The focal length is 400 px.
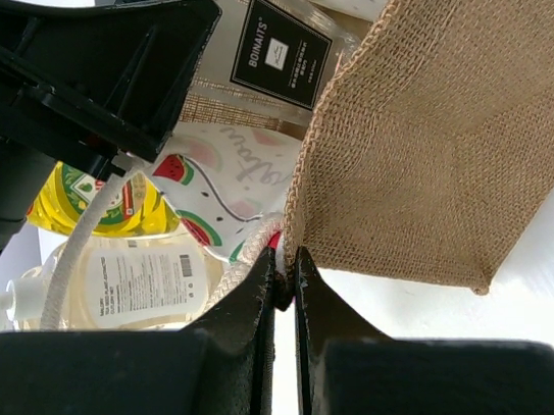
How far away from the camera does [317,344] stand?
0.227ft

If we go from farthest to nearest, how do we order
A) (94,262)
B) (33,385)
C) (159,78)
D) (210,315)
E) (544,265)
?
1. (94,262)
2. (544,265)
3. (159,78)
4. (210,315)
5. (33,385)

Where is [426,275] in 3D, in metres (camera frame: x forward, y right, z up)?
(0.194, 0.074, -0.034)

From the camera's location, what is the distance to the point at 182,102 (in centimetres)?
18.7

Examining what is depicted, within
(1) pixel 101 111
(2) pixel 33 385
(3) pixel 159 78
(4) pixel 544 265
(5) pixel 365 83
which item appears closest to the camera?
(2) pixel 33 385

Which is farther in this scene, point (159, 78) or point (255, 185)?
point (255, 185)

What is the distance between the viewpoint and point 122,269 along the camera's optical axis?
0.346m

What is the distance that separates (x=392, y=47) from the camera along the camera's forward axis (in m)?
0.123

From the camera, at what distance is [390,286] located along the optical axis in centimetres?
27.4

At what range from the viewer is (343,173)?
145 millimetres

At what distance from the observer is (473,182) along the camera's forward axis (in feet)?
0.643

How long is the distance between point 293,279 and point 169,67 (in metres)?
0.121

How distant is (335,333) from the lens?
0.077 metres

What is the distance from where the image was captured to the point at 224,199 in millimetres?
221

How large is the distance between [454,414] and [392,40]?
116 millimetres

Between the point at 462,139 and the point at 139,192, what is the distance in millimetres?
353

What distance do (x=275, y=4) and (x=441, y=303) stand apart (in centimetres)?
21.2

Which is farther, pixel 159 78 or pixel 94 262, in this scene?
pixel 94 262

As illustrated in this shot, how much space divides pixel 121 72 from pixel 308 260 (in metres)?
0.112

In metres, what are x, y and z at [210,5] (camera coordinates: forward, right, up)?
(0.192, -0.032, 0.098)

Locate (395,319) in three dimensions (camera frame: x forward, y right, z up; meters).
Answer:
(0.271, 0.081, -0.077)

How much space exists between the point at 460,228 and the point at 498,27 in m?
0.102

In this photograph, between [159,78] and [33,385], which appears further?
[159,78]
